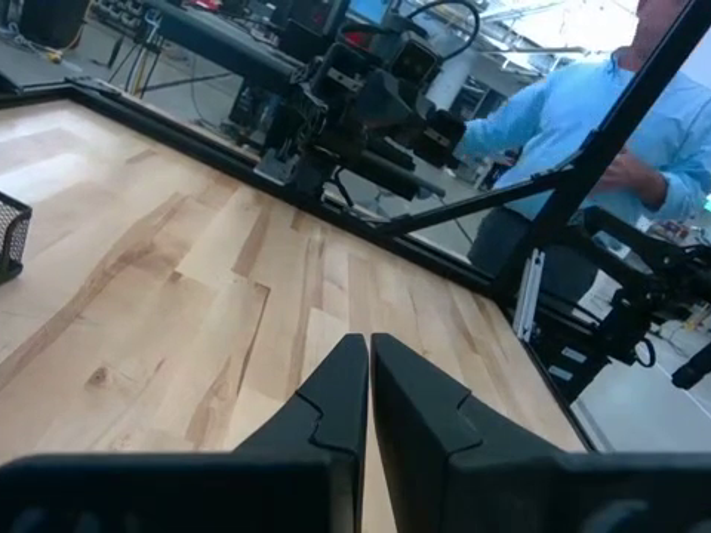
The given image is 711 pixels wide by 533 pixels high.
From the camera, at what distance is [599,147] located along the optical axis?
71.0cm

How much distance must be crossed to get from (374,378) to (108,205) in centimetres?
36.7

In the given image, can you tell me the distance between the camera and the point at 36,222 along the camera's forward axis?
1.062 ft

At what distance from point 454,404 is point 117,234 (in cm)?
34.8

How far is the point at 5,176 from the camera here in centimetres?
35.0

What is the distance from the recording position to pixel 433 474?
64mm

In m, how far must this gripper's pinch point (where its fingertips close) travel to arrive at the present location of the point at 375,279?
0.431

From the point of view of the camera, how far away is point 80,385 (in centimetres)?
23.2

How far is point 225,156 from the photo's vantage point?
2.108ft

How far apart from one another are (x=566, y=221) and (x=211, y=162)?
0.527 metres

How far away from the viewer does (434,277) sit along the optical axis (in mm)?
649

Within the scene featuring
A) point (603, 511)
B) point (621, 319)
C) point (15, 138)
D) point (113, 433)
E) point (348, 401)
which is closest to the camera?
point (603, 511)

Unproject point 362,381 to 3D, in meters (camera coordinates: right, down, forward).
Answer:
(0.001, 0.019, 0.080)

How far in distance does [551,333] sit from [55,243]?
28.40 inches

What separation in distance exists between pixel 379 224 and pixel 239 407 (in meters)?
0.450

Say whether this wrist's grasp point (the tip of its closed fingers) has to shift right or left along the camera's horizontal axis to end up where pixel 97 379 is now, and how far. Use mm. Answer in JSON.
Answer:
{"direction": "left", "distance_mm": 138}

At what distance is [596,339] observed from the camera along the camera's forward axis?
799mm

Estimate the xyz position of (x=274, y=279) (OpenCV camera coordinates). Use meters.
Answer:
(-0.072, 0.011, 0.423)

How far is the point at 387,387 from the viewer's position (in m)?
0.086

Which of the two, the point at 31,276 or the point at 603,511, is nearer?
the point at 603,511

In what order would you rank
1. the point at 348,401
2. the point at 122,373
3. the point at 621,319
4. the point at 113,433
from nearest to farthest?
the point at 348,401
the point at 113,433
the point at 122,373
the point at 621,319

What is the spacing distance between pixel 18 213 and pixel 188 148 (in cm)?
34.0

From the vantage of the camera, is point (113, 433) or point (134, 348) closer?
point (113, 433)

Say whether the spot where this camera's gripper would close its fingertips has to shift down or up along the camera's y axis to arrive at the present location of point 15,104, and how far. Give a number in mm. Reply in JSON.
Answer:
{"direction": "up", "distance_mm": 197}

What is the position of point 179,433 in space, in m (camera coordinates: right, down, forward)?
(-0.091, 0.086, 0.241)

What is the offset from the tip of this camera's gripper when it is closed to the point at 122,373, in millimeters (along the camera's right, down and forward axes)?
(-130, 37, 142)

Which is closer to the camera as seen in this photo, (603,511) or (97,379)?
(603,511)
